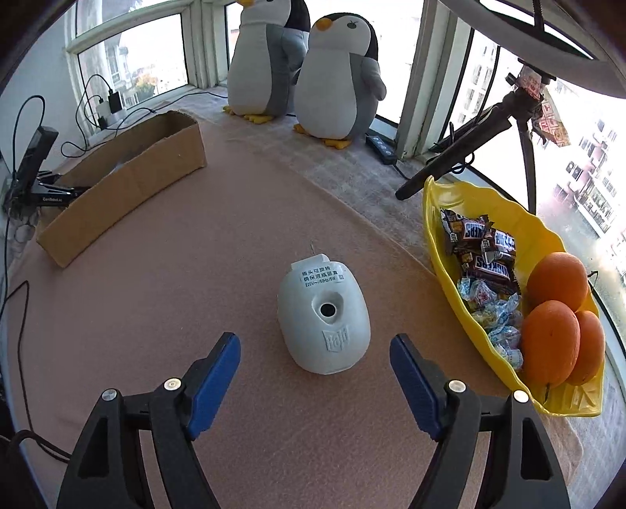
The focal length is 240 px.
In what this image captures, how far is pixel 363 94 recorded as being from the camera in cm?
24.9

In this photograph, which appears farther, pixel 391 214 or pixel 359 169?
pixel 359 169

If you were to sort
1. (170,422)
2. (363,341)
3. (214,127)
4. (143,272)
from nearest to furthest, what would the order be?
(170,422) → (363,341) → (143,272) → (214,127)

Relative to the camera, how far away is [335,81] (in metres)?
0.239

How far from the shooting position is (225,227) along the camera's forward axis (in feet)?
0.726

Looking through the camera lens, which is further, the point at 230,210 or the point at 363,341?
the point at 230,210

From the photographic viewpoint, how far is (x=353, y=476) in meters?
0.114

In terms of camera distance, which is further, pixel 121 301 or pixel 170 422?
pixel 121 301

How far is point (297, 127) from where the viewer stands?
13.57 inches

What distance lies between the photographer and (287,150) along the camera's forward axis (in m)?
0.309

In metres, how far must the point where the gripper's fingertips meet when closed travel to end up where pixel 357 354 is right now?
0.025

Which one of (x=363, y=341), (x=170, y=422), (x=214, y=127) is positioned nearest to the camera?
(x=170, y=422)

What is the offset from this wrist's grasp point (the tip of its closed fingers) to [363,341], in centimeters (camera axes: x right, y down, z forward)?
(2.7, 0.2, 0.1)

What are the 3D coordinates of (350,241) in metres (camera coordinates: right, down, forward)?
(0.033, -0.027, 0.218)

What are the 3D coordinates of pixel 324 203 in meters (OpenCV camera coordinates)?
(0.010, -0.072, 0.245)

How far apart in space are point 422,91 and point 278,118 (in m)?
0.267

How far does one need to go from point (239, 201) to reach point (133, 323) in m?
0.164

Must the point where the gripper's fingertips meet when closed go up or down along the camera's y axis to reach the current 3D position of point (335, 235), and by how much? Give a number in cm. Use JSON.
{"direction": "up", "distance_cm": 7.1}

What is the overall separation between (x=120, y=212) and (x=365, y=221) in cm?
28.9

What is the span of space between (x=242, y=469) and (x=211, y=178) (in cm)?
30.0

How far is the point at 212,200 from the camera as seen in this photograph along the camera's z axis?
243 mm

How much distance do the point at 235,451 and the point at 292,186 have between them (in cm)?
25.5

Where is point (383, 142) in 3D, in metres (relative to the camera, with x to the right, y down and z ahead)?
(0.105, -0.196, 0.320)

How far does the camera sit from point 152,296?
0.580 ft

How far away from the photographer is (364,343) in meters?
0.132

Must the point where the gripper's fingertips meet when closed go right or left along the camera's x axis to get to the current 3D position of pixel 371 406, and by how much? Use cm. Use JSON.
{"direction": "right", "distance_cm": 3.7}

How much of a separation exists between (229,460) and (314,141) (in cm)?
39.0
